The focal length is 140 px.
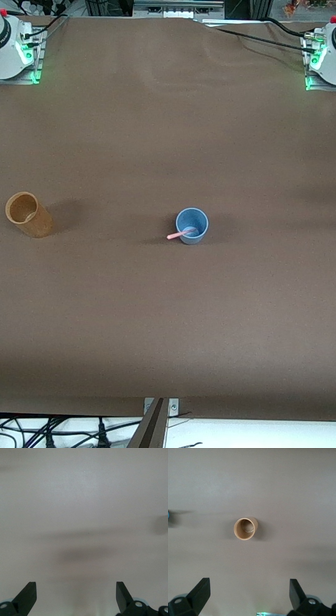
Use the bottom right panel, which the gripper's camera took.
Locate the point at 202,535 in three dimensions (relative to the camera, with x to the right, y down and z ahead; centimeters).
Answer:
(-24.0, 1.6, 67.7)

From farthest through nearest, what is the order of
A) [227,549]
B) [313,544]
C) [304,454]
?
[227,549]
[313,544]
[304,454]

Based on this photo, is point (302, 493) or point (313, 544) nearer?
point (302, 493)

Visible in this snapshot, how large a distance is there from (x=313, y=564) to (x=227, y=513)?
1.574 ft

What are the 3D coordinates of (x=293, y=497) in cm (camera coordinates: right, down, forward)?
(18.2, -15.3, 58.5)

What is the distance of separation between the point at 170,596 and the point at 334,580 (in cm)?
87.9

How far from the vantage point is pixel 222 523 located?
0.652m

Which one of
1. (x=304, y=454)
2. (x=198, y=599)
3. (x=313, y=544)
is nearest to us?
(x=198, y=599)

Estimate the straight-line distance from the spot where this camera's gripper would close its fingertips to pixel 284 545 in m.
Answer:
0.495

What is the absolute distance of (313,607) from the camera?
0.095 metres

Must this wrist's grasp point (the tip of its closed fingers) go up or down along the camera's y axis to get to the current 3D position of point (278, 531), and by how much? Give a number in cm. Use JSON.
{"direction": "up", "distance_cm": 6.4}

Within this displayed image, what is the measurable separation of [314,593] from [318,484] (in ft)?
1.731

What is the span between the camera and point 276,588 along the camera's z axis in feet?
2.243

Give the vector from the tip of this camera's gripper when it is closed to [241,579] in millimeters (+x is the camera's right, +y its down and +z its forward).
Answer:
(-52, 183, 534)

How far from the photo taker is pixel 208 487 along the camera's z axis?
626mm

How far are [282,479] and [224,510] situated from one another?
0.297 metres

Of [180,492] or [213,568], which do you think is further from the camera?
[213,568]

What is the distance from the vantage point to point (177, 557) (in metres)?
0.720

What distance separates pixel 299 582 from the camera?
66.1 centimetres

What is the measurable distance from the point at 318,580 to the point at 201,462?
0.778 metres

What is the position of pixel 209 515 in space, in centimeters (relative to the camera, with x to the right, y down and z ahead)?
(-19.8, -7.8, 65.2)

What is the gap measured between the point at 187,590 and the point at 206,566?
191 millimetres

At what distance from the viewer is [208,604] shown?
2.481ft

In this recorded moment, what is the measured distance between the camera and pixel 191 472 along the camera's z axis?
24.48 inches

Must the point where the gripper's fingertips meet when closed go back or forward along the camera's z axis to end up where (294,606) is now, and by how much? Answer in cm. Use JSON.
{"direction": "back", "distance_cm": 4.0}

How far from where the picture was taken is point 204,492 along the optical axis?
63.3 centimetres

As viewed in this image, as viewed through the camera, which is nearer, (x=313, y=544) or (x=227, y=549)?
(x=313, y=544)
